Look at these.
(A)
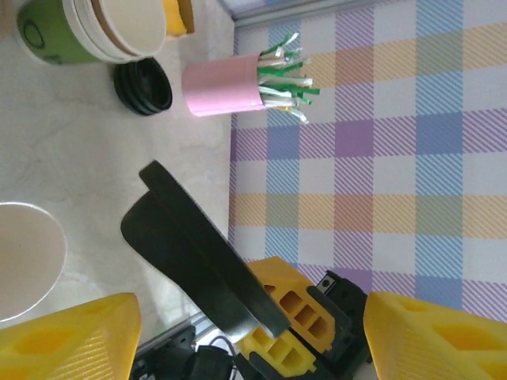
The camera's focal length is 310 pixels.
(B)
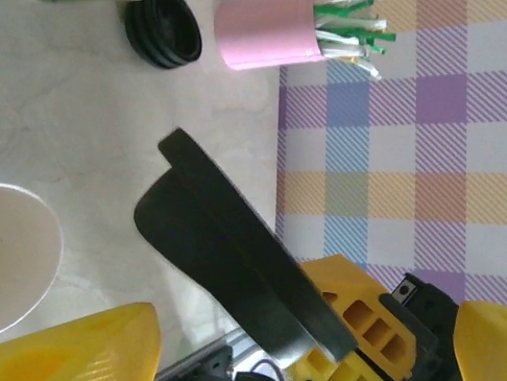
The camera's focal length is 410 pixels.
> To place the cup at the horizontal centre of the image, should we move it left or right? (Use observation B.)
right
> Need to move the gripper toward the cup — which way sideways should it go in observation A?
left
